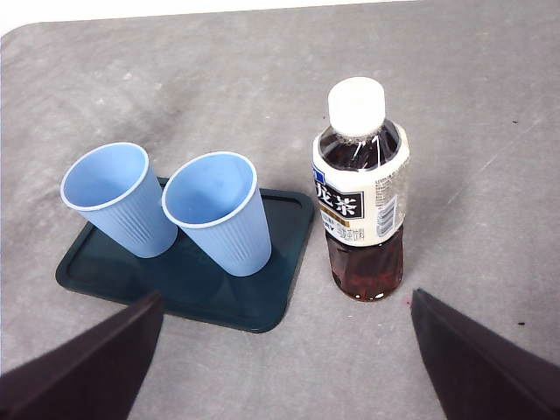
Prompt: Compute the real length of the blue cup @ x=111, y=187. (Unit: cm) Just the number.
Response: 12

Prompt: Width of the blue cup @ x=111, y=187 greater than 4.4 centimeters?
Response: yes

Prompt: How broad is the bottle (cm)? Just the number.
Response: 6

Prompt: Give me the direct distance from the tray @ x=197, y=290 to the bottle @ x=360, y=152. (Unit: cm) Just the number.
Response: 24

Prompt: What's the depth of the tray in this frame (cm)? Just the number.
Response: 39

